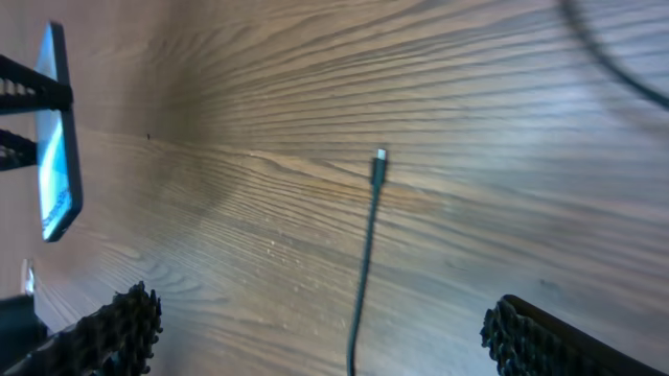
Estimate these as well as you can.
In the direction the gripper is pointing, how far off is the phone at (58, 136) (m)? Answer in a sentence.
Moving straight along its axis, the tool tip reaches the level of the phone at (58, 136) after 0.156 m.
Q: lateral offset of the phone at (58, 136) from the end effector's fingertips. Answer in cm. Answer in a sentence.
The arm's lateral step to align the jaws with the phone at (58, 136) is 19.3 cm left.
